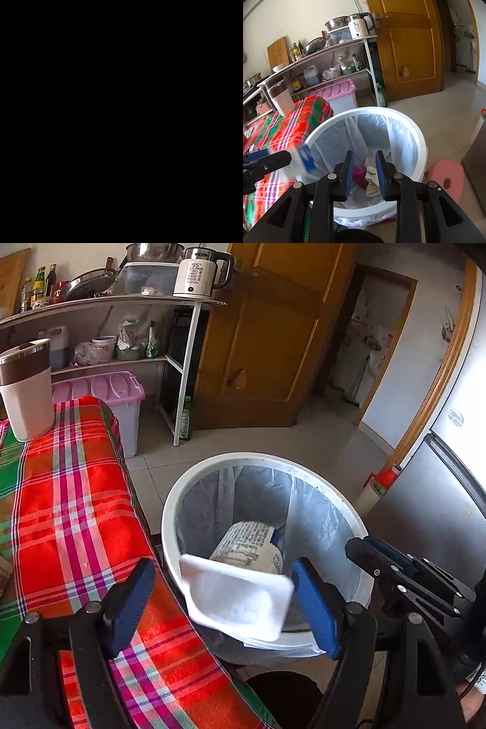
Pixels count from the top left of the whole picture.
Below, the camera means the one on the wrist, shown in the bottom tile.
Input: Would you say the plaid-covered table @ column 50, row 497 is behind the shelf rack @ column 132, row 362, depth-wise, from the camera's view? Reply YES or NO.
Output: NO
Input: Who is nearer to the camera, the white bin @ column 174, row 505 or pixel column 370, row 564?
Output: pixel column 370, row 564
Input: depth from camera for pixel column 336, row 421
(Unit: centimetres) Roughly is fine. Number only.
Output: 216
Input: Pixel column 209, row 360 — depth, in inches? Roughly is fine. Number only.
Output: 39
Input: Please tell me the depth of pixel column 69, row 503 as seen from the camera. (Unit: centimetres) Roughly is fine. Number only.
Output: 17
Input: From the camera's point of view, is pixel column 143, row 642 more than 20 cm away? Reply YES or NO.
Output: NO
